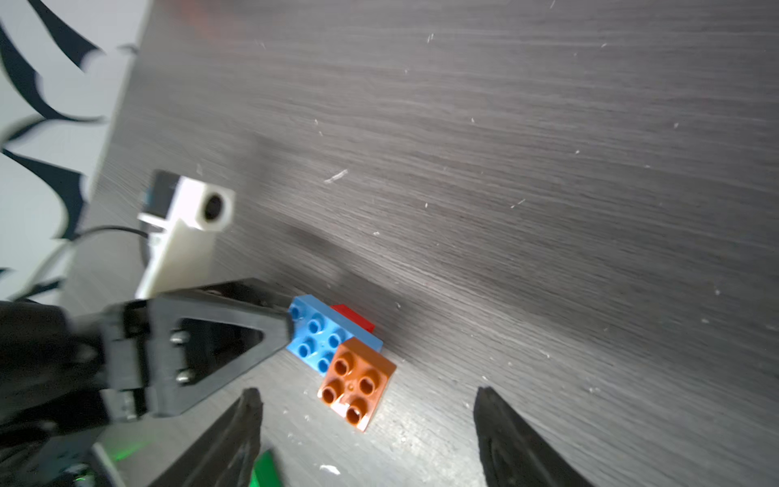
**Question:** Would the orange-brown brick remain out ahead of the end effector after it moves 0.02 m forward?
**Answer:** Yes.

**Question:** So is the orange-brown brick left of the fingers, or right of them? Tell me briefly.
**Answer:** That's left.

